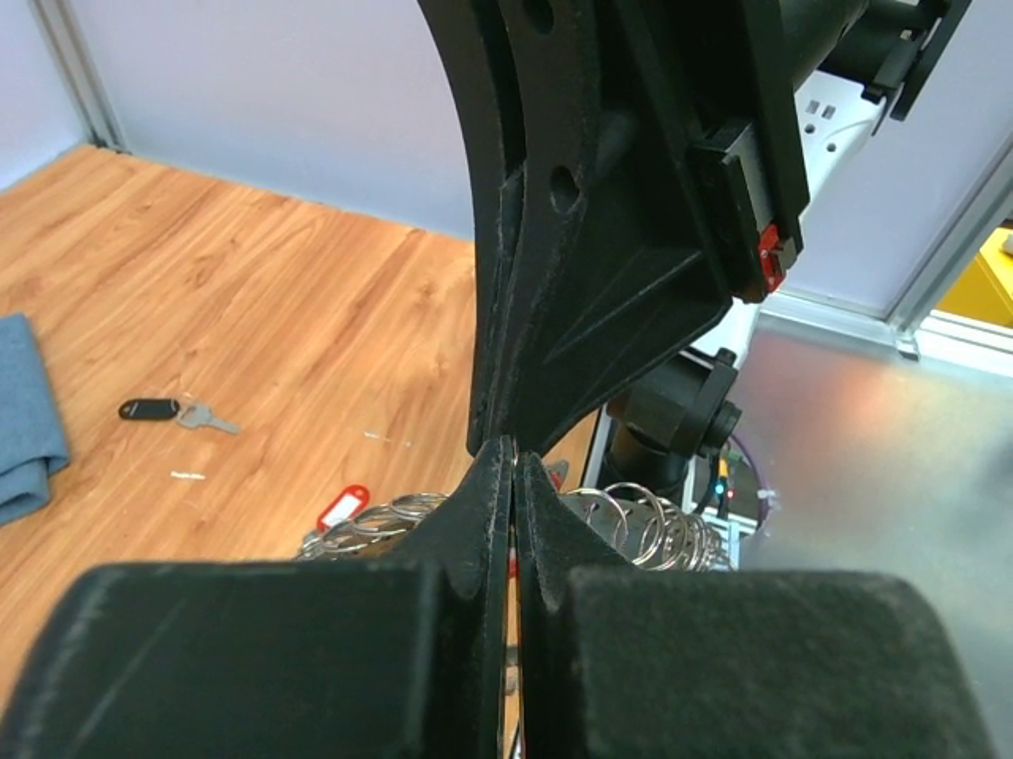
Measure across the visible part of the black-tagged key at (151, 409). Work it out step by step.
Physical size ≈ 5.0 cm
Edges: (119, 409), (179, 409)
Apparent size = 179 - 119 = 60 px
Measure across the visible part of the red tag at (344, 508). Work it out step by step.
Physical size ≈ 4.5 cm
Edges: (321, 532), (364, 489)
Apparent size = √((364 - 321)² + (532 - 489)²) = 61 px
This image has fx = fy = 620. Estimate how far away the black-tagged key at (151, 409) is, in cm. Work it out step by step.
Depth = focal length × physical size / apparent size = 620 × 5.0 / 60 = 51.7 cm
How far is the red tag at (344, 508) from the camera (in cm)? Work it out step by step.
Depth = focal length × physical size / apparent size = 620 × 4.5 / 61 = 45.7 cm
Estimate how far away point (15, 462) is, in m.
0.444
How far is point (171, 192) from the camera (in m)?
0.721
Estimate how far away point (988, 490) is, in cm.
54.9
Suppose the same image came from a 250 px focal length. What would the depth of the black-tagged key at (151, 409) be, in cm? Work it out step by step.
Depth = focal length × physical size / apparent size = 250 × 5.0 / 60 = 20.8 cm
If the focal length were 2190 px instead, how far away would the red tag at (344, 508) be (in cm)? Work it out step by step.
Depth = focal length × physical size / apparent size = 2190 × 4.5 / 61 = 161.6 cm
